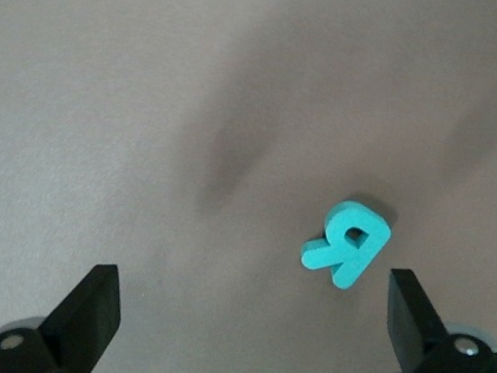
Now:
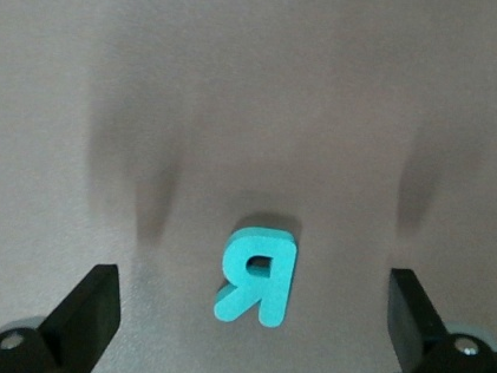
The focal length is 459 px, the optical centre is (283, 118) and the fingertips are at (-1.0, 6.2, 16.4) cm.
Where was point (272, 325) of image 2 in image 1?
[342, 287]
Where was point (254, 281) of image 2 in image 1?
[345, 247]
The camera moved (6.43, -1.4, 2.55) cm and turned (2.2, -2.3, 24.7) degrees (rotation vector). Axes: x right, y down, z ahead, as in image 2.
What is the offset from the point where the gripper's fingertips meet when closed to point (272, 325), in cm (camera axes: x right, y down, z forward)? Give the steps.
Same point in image 1: (342, 287)
Lens distortion: small
Without the rotation = (342, 287) rotated by (-2.2, 2.3, -24.7) degrees = (432, 263)
Shift in x = 432 − 272 = 160 px
Pixels from centre = 432 − 283 = 149 px
Depth = (focal length × move right − pixels from centre × move ahead) / shift = (459 × 6.43 − 149 × 2.55) / 160 = (2951.37 − 379.95) / 160 = 2571.42 / 160 = 16.1 cm
Right of the camera = (x − centre x) × depth / focal length = (272 − 283) × 16.1 / 459 = -0.4 cm
Down from the camera = (y − centre y) × depth / focal length = (325 − 118) × 16.1 / 459 = 7.3 cm
From the fingertips = (right, down, depth) − fingertips = (-0.4, 7.3, 16.1) − (-1.0, 6.2, 16.4) = (0.6, 1.1, -0.3) cm
Between the fingers? maybe
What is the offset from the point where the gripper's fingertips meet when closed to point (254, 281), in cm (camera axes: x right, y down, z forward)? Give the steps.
Same point in image 1: (345, 247)
Lens distortion: small
Without the rotation = (345, 247) rotated by (-2.2, 2.3, -24.7) degrees = (417, 224)
Shift in x = 417 − 254 = 163 px
Pixels from centre = 417 − 283 = 134 px
Depth = (focal length × move right − pixels from centre × move ahead) / shift = (459 × 6.43 − 134 × 2.55) / 163 = (2951.37 − 341.7) / 163 = 2609.67 / 163 = 16.0 cm
Right of the camera = (x − centre x) × depth / focal length = (254 − 283) × 16.0 / 459 = -1.0 cm
Down from the camera = (y − centre y) × depth / focal length = (281 − 118) × 16.0 / 459 = 5.7 cm
From the fingertips = (right, down, depth) − fingertips = (-1.0, 5.7, 16.0) − (-1.0, 6.2, 16.4) = (0.0, -0.5, -0.4) cm
Between the fingers? yes
